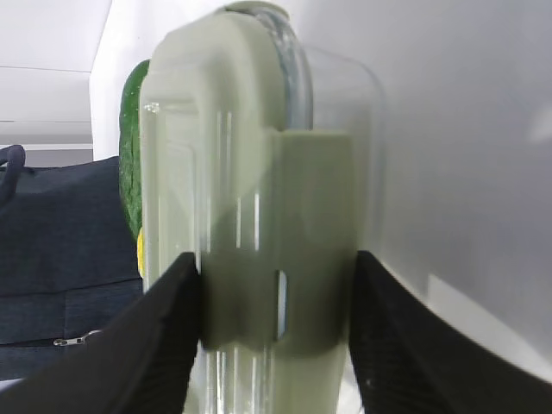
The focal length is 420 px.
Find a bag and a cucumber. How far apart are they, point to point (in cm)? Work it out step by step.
Bag: pixel (70, 276), depth: about 39.4 cm
Cucumber: pixel (129, 120), depth: about 33.2 cm
Offset across the image: about 15.4 cm
Depth offset = 39.4 - 33.2 = 6.2 cm
Straight-line distance = sqrt(offset across the image^2 + depth offset^2) = sqrt(15.4^2 + 6.2^2) = 16.6 cm
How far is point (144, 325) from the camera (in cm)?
8.0
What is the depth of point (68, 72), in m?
0.923
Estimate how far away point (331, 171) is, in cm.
9.4
